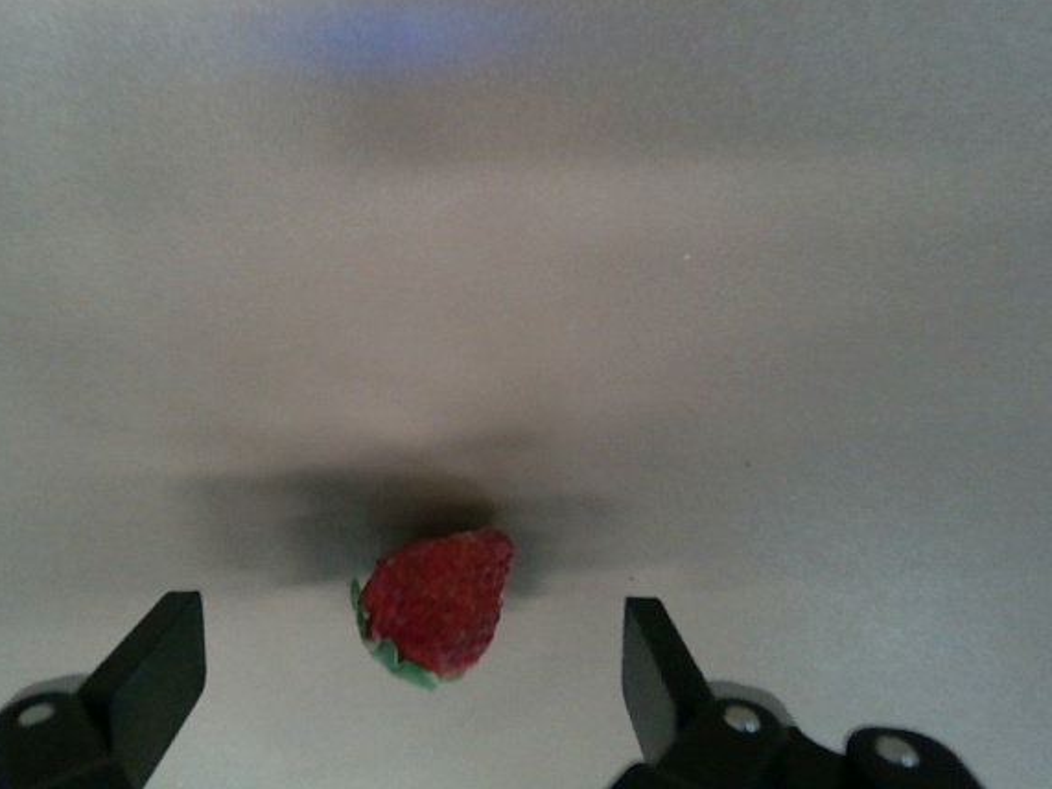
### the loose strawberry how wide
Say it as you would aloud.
three centimetres

